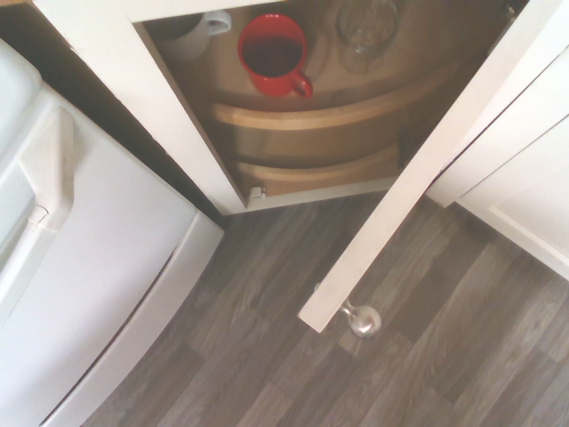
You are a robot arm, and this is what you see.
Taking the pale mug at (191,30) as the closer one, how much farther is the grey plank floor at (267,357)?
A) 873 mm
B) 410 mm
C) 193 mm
B
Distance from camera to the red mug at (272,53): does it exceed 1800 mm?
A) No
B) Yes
A
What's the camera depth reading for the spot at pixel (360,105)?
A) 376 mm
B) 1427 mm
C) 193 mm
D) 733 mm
D
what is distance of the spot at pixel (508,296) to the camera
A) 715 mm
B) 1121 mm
B
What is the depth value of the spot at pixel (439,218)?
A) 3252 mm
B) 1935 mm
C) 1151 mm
C
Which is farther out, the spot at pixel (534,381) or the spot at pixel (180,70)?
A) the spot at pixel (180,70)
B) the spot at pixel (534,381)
B
